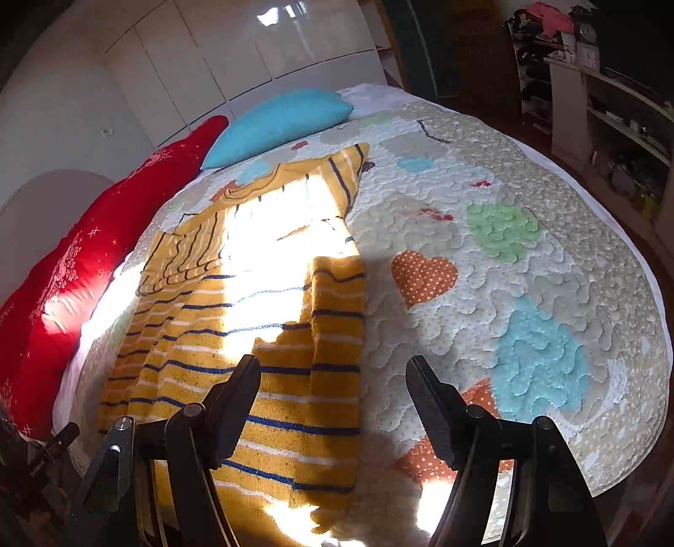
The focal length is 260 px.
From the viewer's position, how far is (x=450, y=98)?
218.8 centimetres

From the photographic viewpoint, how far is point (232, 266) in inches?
11.69

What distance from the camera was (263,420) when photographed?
0.163 meters

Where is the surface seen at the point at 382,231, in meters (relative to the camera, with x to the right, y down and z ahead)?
(0.052, -0.061, 0.262)

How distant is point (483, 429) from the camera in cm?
6.1

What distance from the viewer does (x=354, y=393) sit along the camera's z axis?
161 millimetres

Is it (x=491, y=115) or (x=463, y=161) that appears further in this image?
(x=491, y=115)

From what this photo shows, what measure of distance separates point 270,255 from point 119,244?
0.583m

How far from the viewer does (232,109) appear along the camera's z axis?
165.2 cm

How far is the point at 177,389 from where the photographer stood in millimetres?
191

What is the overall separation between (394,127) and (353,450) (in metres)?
0.523

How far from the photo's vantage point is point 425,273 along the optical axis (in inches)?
8.22

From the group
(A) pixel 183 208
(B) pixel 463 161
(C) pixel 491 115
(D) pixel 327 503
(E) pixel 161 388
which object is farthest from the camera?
(C) pixel 491 115

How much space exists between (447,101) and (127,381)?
10.778 ft

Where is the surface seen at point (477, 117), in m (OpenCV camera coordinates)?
(1.286, -1.535, 1.654)

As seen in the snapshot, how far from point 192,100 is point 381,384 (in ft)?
8.064

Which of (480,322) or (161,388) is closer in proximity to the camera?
(480,322)

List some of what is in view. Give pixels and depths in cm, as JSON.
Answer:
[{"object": "blue cushion", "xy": [277, 122], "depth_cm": 54.3}]
